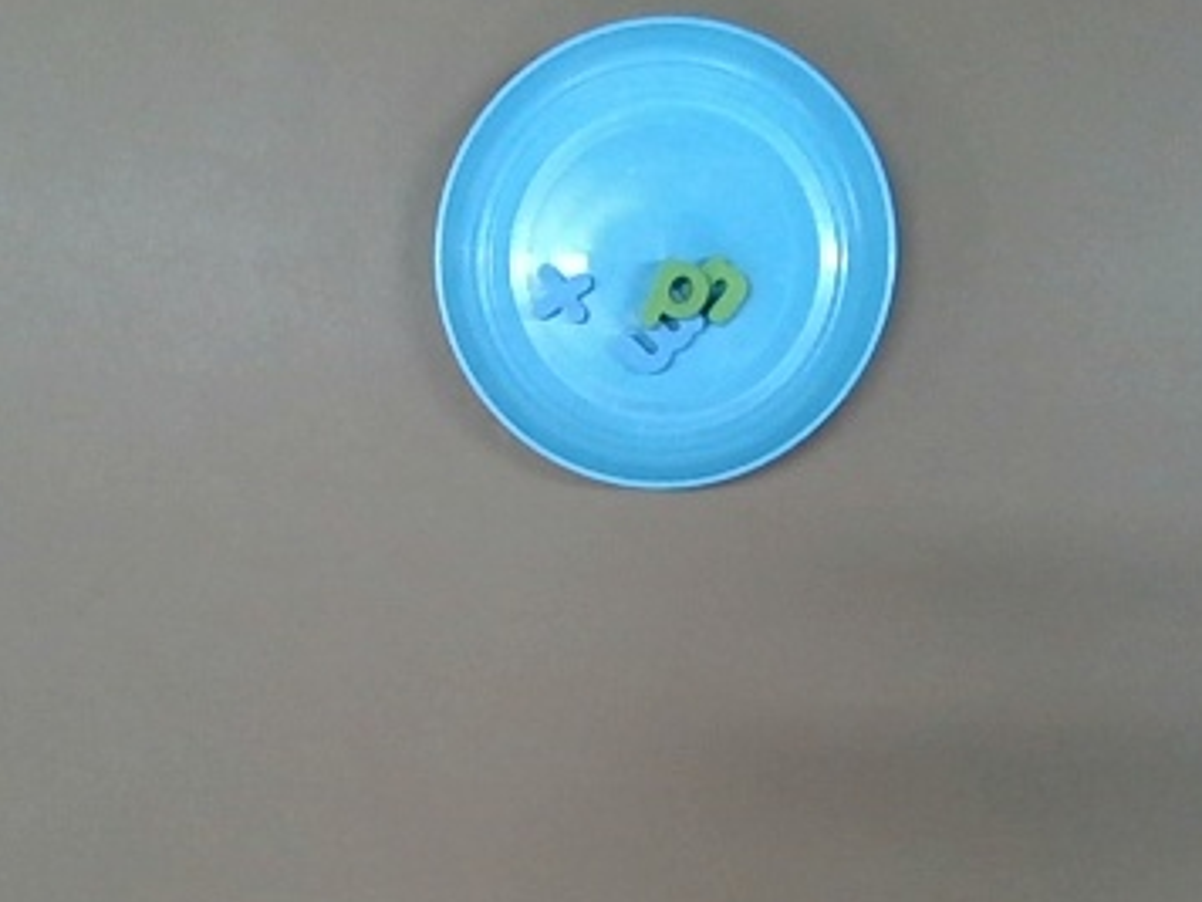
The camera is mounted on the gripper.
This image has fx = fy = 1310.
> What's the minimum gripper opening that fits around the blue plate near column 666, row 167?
Roughly 7.8 in.
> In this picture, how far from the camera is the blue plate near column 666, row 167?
22.8 in from the camera.
